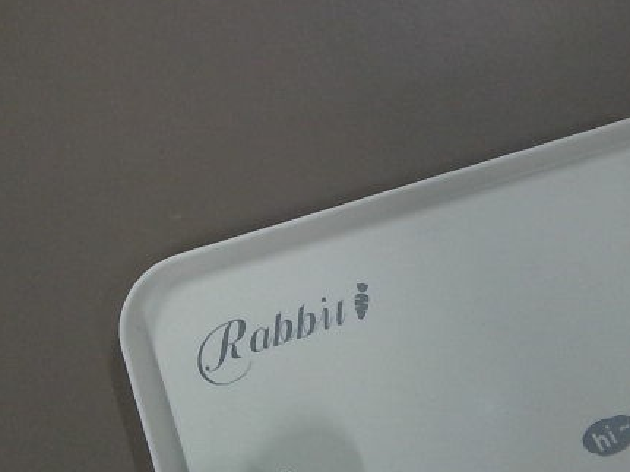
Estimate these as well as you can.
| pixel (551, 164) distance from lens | 0.349 meters |
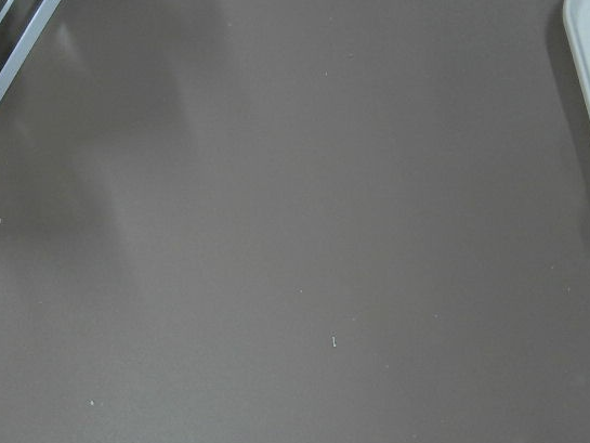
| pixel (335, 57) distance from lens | 0.364 meters |
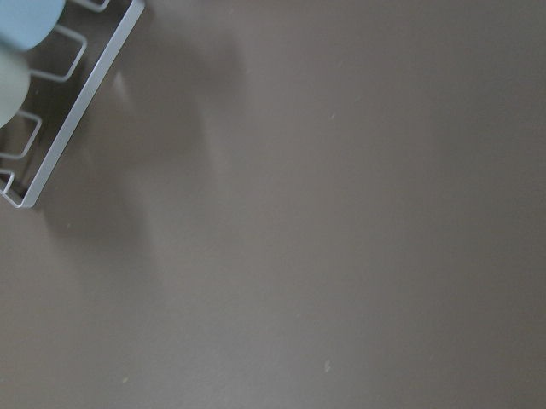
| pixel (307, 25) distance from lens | 0.304 meters |
